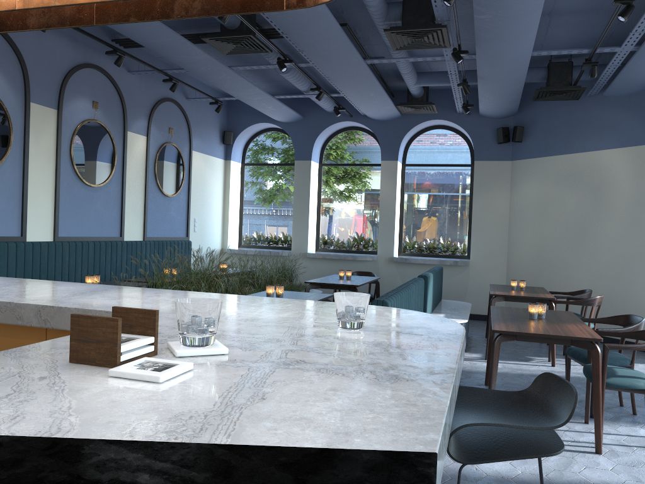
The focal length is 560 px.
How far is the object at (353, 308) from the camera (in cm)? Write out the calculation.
Edge pixels: (352, 291), (352, 329)
Real size ≈ 11.2 cm
Size in pixels = 329 - 291 = 38 px
Depth = focal length * real size / size in pixels = 560 * 11.2 / 38 = 165.1 cm
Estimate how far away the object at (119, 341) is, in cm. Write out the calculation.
Edge pixels: (70, 335), (158, 335)
Real size ≈ 19.6 cm
Size in pixels = 158 - 70 = 88 px
Depth = focal length * real size / size in pixels = 560 * 19.6 / 88 = 124.7 cm
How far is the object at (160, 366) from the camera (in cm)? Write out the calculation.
Edge pixels: (109, 375), (228, 349)
Real size ≈ 26.2 cm
Size in pixels = sqrt((228 - 109)^2 + (375 - 349)^2) = 122 px
Depth = focal length * real size / size in pixels = 560 * 26.2 / 122 = 120.3 cm
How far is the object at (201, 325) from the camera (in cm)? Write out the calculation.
Edge pixels: (198, 298), (198, 347)
Real size ≈ 11.3 cm
Size in pixels = 347 - 298 = 49 px
Depth = focal length * real size / size in pixels = 560 * 11.3 / 49 = 129.1 cm
